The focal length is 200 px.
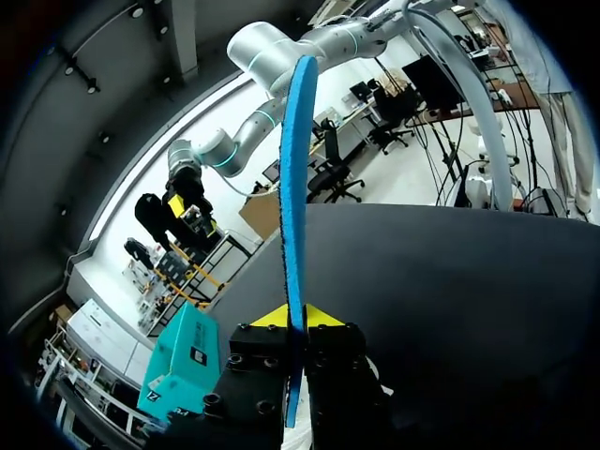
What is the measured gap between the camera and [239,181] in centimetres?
306.4

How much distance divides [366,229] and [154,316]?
3556mm

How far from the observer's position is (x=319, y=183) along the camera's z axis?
236.7 cm

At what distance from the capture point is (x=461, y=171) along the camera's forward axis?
932 millimetres

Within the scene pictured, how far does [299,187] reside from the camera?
7.8cm

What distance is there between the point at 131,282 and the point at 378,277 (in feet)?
12.950

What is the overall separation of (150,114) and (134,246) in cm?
206.1

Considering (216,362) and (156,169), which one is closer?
(216,362)

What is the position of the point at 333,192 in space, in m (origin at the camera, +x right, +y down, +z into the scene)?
(0.495, -0.525, 2.725)

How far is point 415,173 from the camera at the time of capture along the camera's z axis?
1860 mm

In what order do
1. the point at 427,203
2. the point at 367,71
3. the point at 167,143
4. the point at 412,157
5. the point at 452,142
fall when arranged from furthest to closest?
the point at 367,71, the point at 167,143, the point at 412,157, the point at 427,203, the point at 452,142

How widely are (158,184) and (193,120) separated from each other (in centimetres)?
121.8

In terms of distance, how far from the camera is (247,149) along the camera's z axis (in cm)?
59.1

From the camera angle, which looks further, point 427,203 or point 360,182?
point 360,182

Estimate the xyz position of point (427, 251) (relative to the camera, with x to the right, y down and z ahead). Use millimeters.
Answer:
(240, 40, 308)

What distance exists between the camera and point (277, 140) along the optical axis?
318.9cm

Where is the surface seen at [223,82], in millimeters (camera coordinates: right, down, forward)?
(-1240, -2449, 2454)

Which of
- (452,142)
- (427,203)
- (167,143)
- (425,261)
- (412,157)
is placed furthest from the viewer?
(167,143)

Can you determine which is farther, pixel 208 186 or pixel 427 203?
pixel 208 186

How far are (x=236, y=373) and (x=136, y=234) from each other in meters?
3.690

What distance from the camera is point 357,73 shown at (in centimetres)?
354.5

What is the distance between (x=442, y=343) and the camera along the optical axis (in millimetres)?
177

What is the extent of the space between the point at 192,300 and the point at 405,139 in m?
4.253
